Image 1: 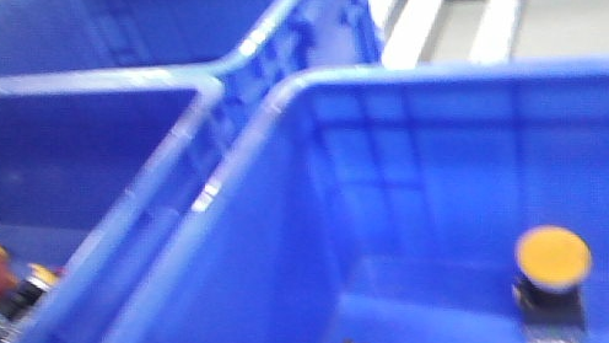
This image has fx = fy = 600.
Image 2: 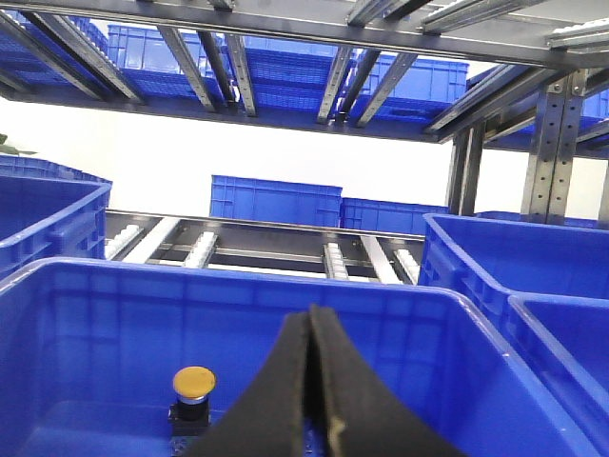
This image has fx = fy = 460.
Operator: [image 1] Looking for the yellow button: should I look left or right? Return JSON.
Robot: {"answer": "right"}
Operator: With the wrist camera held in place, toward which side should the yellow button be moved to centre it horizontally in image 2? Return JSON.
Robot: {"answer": "right"}
